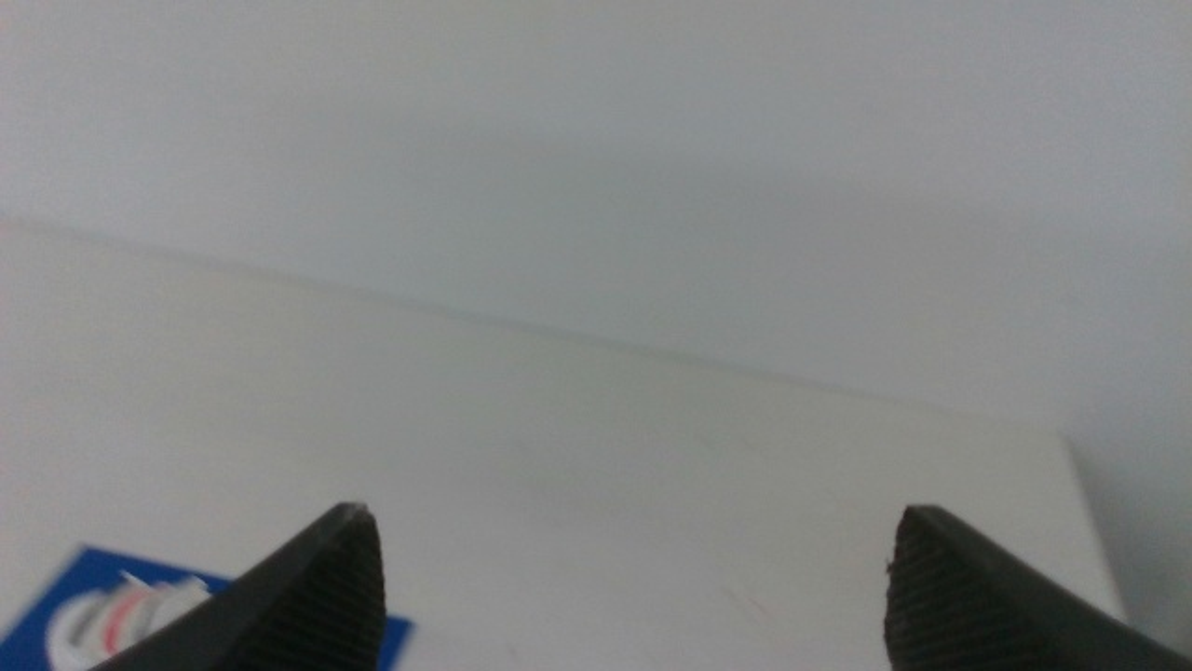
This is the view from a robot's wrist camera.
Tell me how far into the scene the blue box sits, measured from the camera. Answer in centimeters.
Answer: Approximately 46.6 cm
